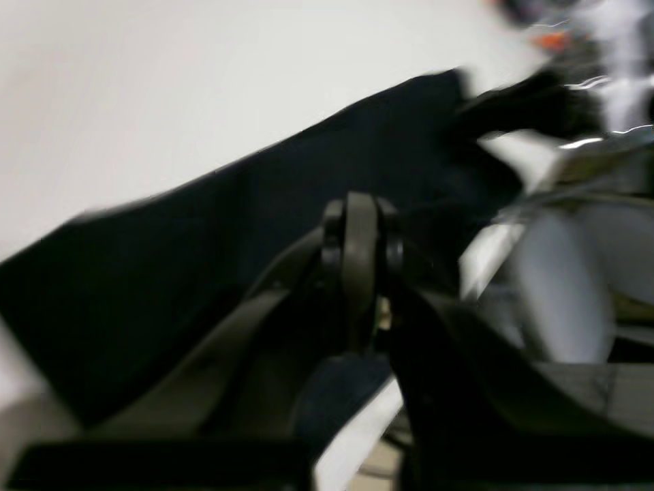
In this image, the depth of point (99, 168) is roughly 7.7 in.
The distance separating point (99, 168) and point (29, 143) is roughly 1.1 in.
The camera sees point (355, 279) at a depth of 3.8 in.
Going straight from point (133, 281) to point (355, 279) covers 5.7 in.
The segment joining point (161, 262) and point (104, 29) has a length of 5.2 in.
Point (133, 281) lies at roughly 7.6 in from the camera.
